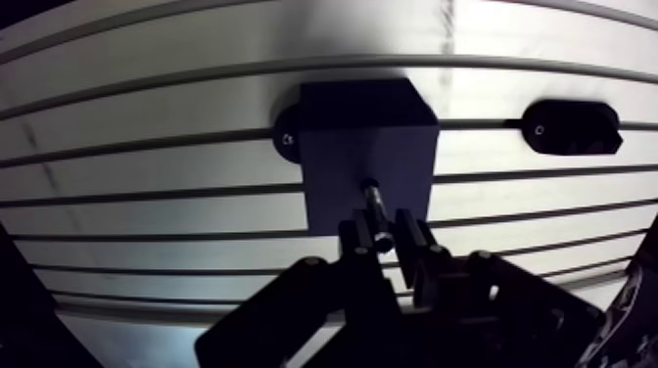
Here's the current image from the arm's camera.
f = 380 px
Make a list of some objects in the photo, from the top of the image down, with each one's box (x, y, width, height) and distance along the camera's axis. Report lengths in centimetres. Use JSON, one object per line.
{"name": "dark blue box", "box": [298, 79, 141, 156], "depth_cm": 19.1}
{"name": "black plastic bracket", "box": [520, 100, 103, 56], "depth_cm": 23.9}
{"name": "black plastic bracket", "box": [272, 104, 29, 60], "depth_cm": 25.2}

